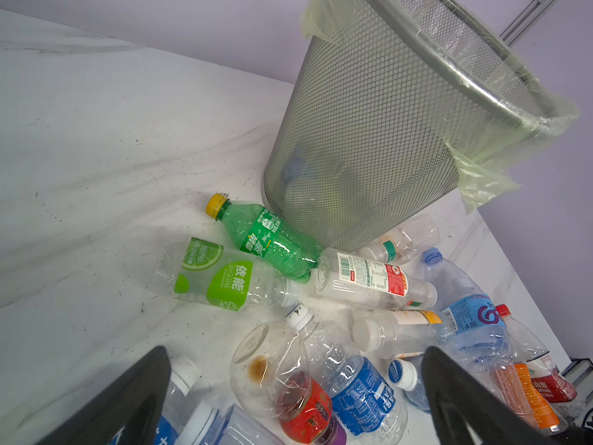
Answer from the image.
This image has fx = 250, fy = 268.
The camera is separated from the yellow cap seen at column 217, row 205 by 32.0cm.
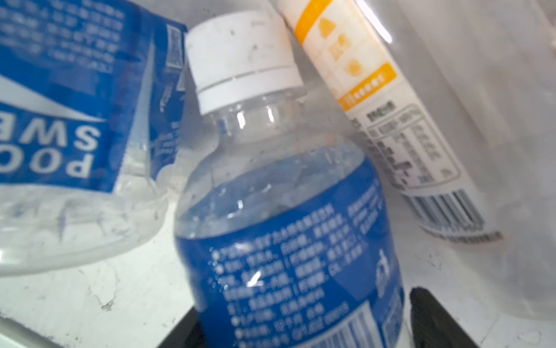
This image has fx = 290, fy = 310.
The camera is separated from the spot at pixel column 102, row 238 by 8.9cm.
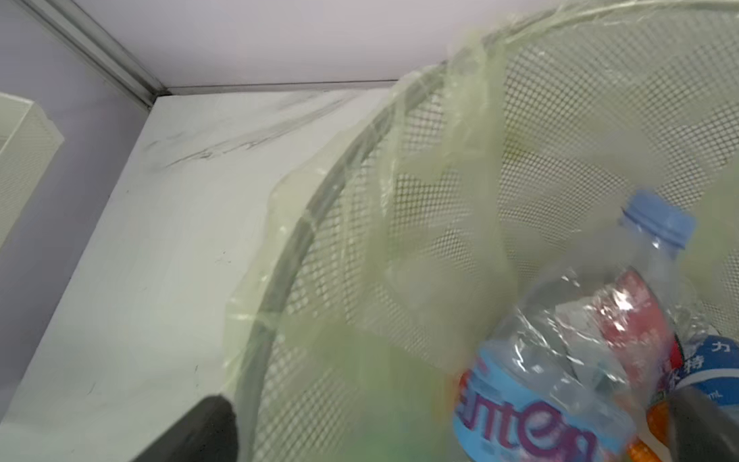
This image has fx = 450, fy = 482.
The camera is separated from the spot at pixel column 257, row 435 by 14.9cm.
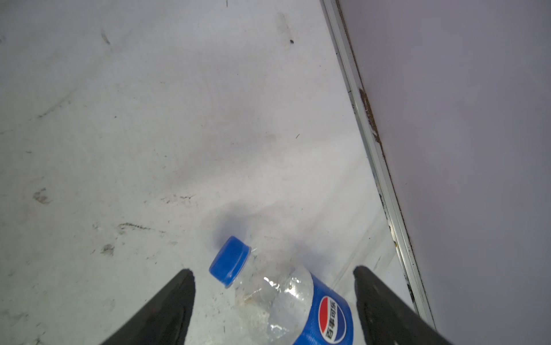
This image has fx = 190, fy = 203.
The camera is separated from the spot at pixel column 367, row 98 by 28.7cm.
